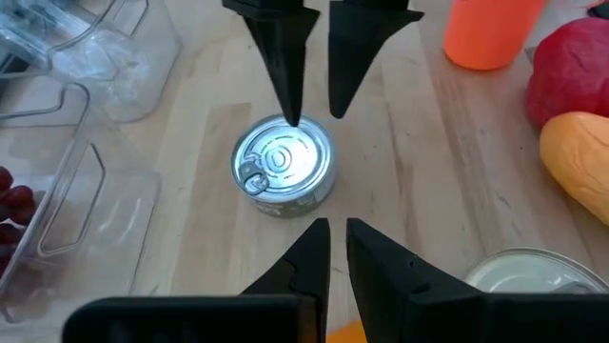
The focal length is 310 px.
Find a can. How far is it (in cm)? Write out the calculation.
Location: (284, 161)
Edges: (250, 127), (322, 199)
Size in the image = √((322 - 250)² + (199 - 127)²) = 102 px
Physical size ≈ 8.6 cm
Distance = focal length × physical size / size in the image = 310 × 8.6 / 102 = 26.1 cm
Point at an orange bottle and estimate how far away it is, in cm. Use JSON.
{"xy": [491, 24], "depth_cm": 26.0}
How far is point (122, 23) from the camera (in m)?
0.317
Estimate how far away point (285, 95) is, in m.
0.178
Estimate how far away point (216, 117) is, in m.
0.334
